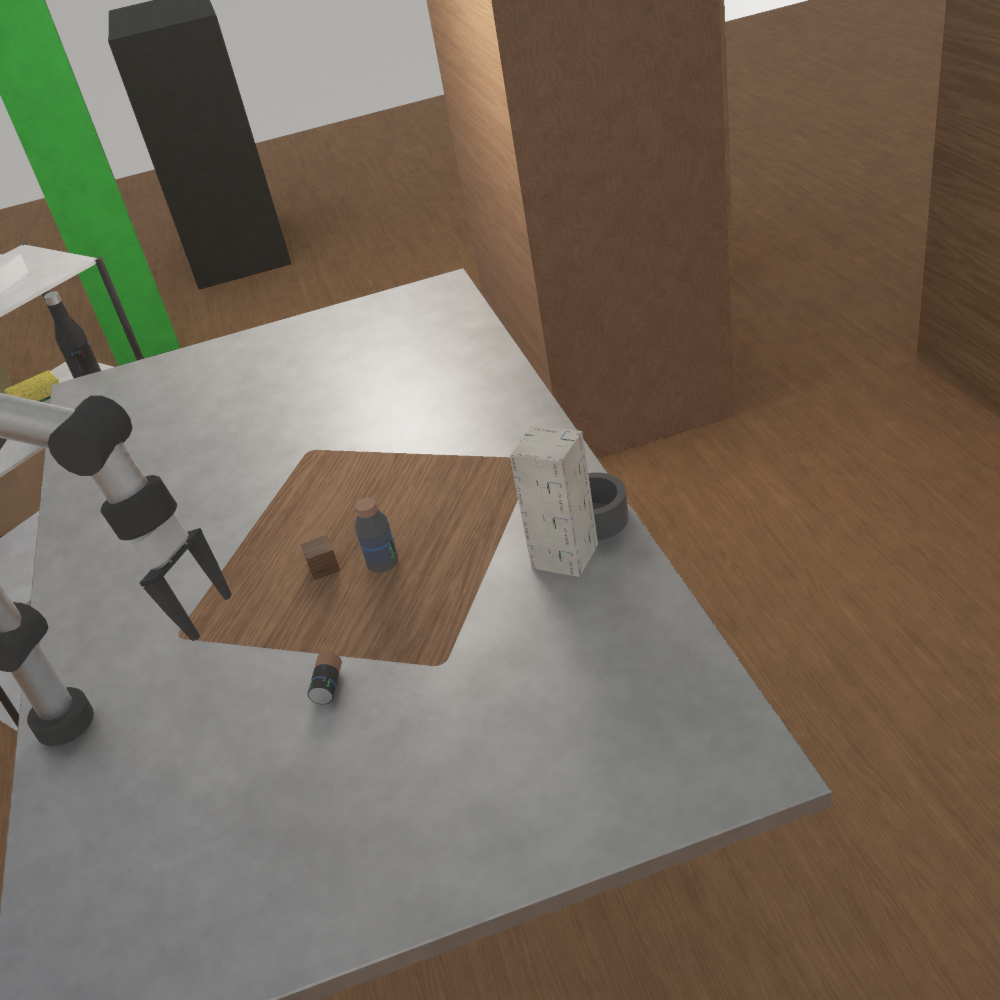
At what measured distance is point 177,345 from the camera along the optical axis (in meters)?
3.747

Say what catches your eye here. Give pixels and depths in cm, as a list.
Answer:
- block (320, 557): 153.6 cm
- bottle (375, 536): 150.3 cm

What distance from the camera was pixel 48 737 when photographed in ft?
4.453

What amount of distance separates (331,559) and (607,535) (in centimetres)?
40.0

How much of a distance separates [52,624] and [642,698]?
0.883m

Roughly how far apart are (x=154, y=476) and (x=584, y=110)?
5.006ft

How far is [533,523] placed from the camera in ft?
4.718

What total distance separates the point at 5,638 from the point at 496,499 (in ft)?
2.327

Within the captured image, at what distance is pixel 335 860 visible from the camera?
1165 millimetres

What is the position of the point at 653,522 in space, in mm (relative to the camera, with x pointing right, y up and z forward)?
(372, -54, 2581)

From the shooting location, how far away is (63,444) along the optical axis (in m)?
1.063

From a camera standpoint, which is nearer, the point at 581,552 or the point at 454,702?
the point at 454,702

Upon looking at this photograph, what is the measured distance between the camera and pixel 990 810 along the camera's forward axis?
5.990ft

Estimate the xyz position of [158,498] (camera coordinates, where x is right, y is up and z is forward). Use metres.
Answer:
(-0.354, 0.002, 1.105)

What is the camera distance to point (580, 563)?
145.9 cm

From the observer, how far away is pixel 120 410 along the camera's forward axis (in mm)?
1095

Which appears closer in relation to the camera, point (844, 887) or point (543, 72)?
point (844, 887)

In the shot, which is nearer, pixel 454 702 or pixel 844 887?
pixel 454 702
